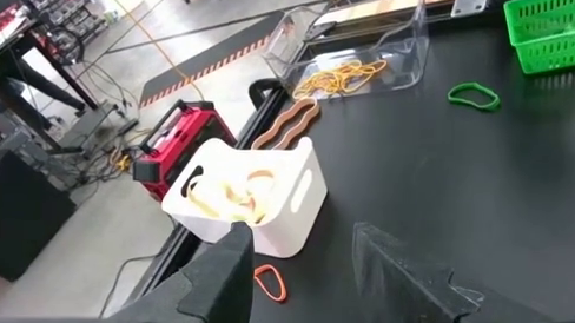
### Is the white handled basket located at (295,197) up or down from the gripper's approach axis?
down

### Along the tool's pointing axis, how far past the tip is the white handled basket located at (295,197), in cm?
30.7 cm

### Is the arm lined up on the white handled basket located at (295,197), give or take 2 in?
no

